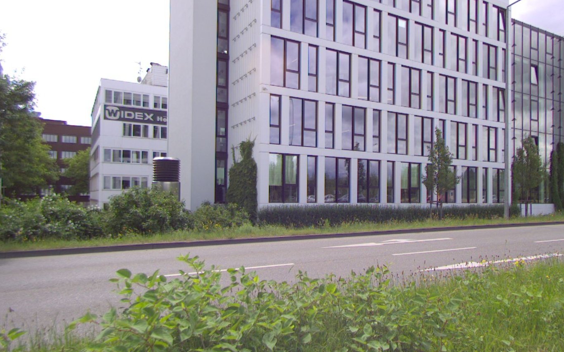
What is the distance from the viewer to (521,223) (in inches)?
670

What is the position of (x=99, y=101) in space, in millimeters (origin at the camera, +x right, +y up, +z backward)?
(-23281, 9136, -54108)

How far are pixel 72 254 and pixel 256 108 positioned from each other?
17.4 meters

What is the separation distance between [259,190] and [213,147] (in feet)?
22.1

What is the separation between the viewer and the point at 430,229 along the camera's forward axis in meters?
14.6

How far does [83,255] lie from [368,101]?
76.9 ft

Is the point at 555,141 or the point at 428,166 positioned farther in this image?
the point at 555,141

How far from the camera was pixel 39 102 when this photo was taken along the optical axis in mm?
11229

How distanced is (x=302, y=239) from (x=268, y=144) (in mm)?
14074

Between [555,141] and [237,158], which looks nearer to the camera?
[237,158]

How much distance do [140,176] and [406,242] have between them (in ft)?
166

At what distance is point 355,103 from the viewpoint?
93.1 ft

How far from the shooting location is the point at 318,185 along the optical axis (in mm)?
26786

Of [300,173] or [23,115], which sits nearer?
[23,115]

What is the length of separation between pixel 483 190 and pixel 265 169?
2121 cm

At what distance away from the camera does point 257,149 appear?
2503 centimetres

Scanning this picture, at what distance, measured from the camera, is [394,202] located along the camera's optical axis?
29772 millimetres

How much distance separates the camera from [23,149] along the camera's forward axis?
12204mm

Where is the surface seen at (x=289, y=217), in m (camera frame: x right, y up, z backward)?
(0.47, -2.38, -24.51)

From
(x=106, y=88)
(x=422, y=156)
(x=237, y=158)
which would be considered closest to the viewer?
(x=237, y=158)

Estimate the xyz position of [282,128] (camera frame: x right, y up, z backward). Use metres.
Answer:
(0.02, 2.87, -25.73)

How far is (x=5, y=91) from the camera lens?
10.3 metres

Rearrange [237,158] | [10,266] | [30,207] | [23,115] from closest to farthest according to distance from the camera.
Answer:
[10,266] → [23,115] → [30,207] → [237,158]
